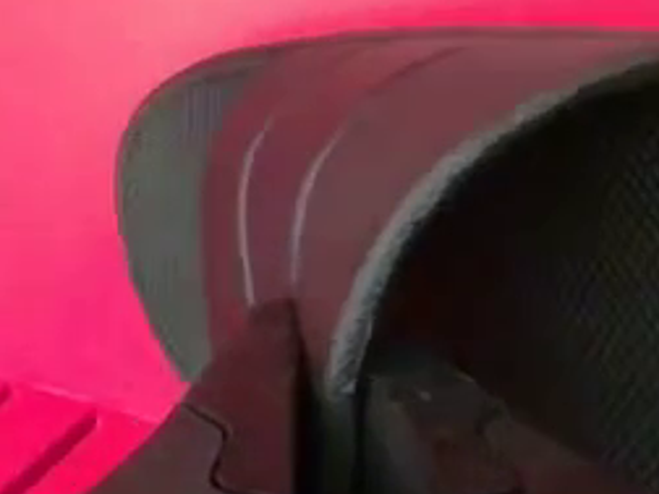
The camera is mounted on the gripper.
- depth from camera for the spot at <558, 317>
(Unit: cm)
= 15.3
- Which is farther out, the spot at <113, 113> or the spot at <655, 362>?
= spot at <113, 113>
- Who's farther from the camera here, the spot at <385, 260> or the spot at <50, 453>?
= spot at <50, 453>
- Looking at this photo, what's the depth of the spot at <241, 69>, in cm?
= 16.9
